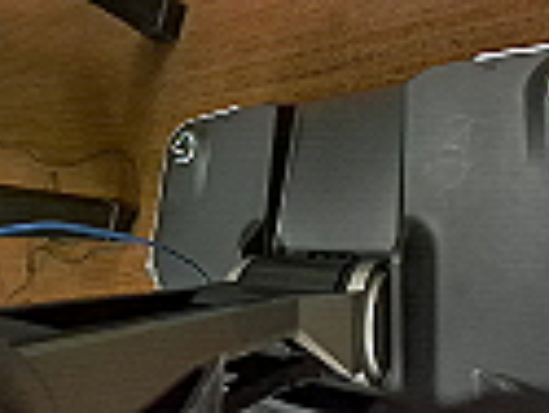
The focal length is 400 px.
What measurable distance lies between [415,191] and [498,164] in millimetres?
88

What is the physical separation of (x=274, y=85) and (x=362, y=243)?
533 mm

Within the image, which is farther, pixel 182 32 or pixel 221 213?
pixel 182 32

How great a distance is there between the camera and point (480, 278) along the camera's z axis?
396 mm

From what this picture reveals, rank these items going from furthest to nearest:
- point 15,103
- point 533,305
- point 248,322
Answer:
point 15,103, point 533,305, point 248,322

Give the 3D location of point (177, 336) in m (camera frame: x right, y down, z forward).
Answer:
(-0.052, 0.070, 0.217)

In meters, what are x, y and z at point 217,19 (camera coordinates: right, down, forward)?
(-0.146, -0.482, 1.027)

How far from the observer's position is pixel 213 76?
1007mm

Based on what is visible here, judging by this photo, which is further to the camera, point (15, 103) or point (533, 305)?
point (15, 103)

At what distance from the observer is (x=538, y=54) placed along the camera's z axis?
406mm

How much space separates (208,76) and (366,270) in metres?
0.787

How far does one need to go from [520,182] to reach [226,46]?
80.5 cm

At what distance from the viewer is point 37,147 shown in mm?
1483

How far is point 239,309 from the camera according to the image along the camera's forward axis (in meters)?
0.259

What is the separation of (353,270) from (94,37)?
1.295m

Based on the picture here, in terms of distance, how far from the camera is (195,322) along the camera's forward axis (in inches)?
8.92

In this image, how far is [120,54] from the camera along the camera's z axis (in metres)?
1.224

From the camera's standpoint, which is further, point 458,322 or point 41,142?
point 41,142

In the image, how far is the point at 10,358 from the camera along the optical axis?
0.481ft

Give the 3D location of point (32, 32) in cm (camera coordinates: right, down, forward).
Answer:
(-88.1, -63.6, 148.1)

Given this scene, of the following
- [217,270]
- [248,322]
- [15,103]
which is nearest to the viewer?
[248,322]

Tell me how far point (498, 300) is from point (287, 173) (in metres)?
0.322

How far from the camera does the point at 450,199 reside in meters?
0.425
